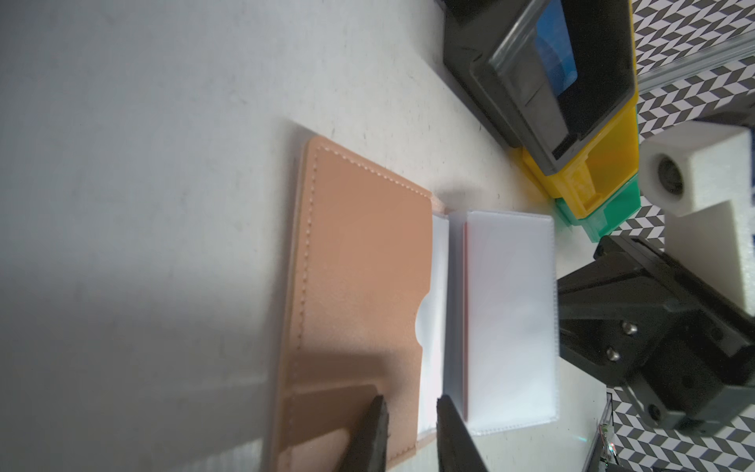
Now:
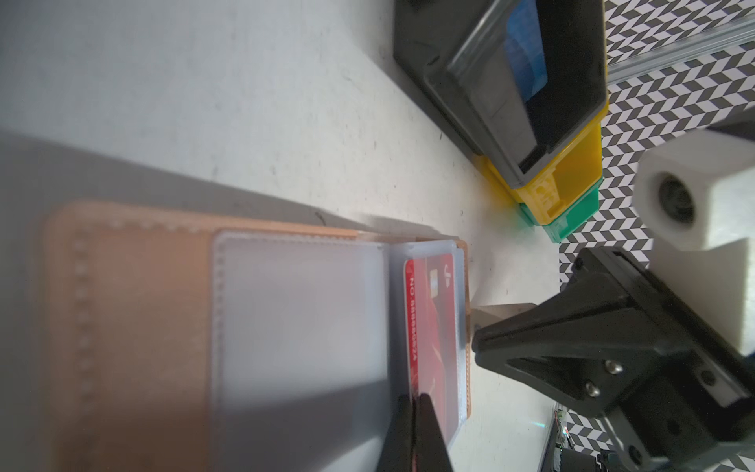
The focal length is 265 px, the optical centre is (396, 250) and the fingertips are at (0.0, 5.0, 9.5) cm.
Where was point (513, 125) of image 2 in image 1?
[545, 113]
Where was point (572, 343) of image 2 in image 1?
[590, 305]
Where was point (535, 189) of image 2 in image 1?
[568, 176]
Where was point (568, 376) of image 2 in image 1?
[590, 347]
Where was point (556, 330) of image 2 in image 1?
[577, 295]
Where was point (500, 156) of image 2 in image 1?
[533, 140]
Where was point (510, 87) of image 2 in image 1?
[542, 81]
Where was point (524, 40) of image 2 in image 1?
[553, 41]
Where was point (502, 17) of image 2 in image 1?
[533, 19]
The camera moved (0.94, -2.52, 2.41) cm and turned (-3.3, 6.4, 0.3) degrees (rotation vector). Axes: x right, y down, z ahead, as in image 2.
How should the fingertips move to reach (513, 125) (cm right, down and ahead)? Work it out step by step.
Same point in image 1: (545, 113)
Lens distortion: small
Corrected for the turn = (545, 113) rotated by (3.3, -6.4, -0.3) degrees = (511, 101)
Shift in y = 101 - 125 = -24 px
Pixels from centre = 101 - 250 = -149 px
Depth = (focal length × move down - pixels from centre × move ahead) / shift = (265 × (-2.52) - (-149) × 2.41) / (-24) = (-667.8 - (-359.09)) / (-24) = -308.71 / (-24) = 12.9 cm
Right of the camera ≈ 5.7 cm
Down from the camera ≈ -5.8 cm
Offset = (right, down, depth) - fingertips = (5.7, -5.8, 12.9) - (0.0, 5.0, 9.5) = (5.7, -10.8, 3.4) cm
Between the fingers? no
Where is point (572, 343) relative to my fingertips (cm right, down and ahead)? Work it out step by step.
Same point in image 1: (590, 305)
Lens distortion: small
Corrected for the turn = (590, 305) rotated by (3.3, -6.4, -0.3) degrees = (546, 285)
Shift in y = 285 - 343 = -58 px
Pixels from centre = 285 - 250 = 35 px
Depth = (focal length × move down - pixels from centre × move ahead) / shift = (265 × (-2.52) - 35 × 2.41) / (-58) = (-667.8 - 84.35) / (-58) = -752.15 / (-58) = 13.0 cm
Right of the camera ≈ 8.6 cm
Down from the camera ≈ 4.2 cm
Offset = (right, down, depth) - fingertips = (8.6, 4.2, 13.0) - (0.0, 5.0, 9.5) = (8.6, -0.8, 3.5) cm
Between the fingers? no
